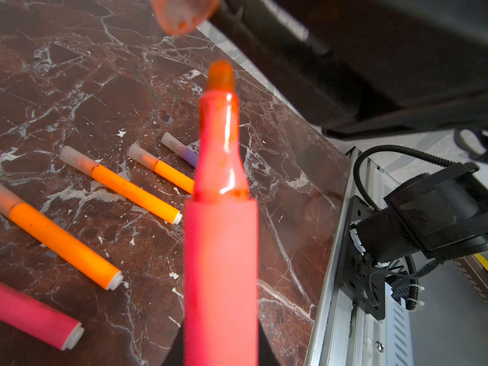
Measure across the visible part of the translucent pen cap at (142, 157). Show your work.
Physical size ≈ 3.5 cm
Edges: (129, 148), (155, 165)
Size in the image = √((155 − 129)² + (165 − 148)²) = 31 px
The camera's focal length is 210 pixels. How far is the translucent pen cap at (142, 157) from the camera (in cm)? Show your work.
Distance from the camera = focal length × physical size ÷ size in the image = 210 × 3.5 ÷ 31 = 23.7 cm
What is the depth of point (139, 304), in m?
0.171
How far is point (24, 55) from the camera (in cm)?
26.6
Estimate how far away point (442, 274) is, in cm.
37.5
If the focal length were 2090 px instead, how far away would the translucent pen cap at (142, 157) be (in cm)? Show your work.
Distance from the camera = focal length × physical size ÷ size in the image = 2090 × 3.5 ÷ 31 = 236.0 cm
